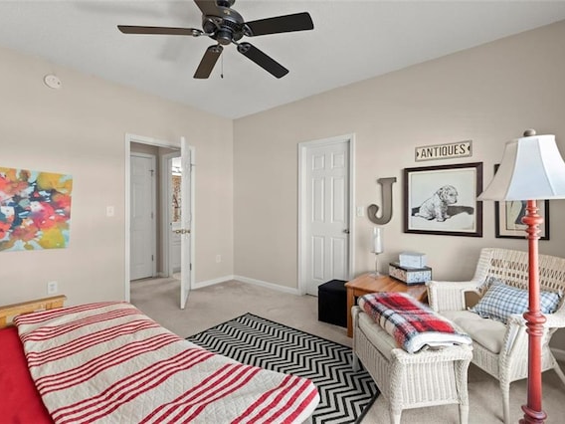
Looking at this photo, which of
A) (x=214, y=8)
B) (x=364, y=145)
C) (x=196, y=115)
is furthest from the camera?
(x=196, y=115)

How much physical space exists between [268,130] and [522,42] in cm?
303

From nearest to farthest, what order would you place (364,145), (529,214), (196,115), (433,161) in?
1. (529,214)
2. (433,161)
3. (364,145)
4. (196,115)

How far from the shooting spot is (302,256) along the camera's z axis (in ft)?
13.2

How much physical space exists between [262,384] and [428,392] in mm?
974

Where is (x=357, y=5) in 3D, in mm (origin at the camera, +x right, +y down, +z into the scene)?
(558, -1523, 2119)

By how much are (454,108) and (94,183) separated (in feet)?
12.9

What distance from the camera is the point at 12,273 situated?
9.50ft

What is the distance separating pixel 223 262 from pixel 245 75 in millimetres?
2835

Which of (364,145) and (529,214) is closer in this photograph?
(529,214)

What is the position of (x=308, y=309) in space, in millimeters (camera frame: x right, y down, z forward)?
(321, 1157, 3456)

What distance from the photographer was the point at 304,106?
3941 mm

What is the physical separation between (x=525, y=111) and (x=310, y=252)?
107 inches

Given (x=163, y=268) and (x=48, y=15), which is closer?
(x=48, y=15)

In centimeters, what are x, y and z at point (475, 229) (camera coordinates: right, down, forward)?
(179, 16, 261)

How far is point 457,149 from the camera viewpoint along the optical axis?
8.89 ft

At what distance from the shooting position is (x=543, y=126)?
229cm

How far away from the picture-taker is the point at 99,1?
7.14ft

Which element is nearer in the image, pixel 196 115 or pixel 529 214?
pixel 529 214

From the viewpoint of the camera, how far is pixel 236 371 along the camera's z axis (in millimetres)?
1116

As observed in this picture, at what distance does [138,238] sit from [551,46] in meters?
5.79

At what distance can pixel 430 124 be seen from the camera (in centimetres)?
288

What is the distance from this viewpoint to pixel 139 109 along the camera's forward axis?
379 cm
